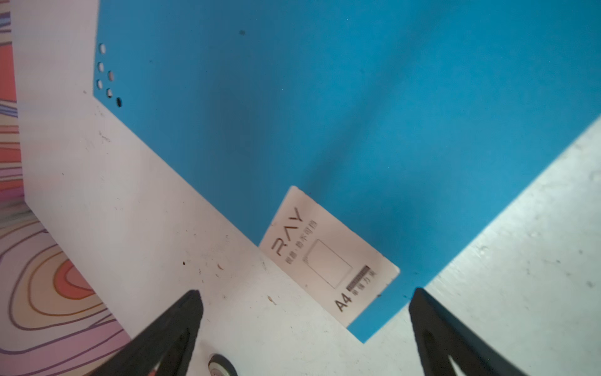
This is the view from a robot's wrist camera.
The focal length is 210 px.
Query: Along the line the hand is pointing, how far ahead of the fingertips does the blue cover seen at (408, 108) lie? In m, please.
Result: 0.050 m
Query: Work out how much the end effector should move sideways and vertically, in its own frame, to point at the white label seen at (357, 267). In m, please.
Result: Right 0.041 m, down 0.028 m
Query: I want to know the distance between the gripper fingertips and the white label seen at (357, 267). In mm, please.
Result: 68 mm
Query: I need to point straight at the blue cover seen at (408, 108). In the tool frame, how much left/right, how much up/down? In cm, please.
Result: Right 5.5 cm, up 7.2 cm
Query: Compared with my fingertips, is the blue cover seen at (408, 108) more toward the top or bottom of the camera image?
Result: Top
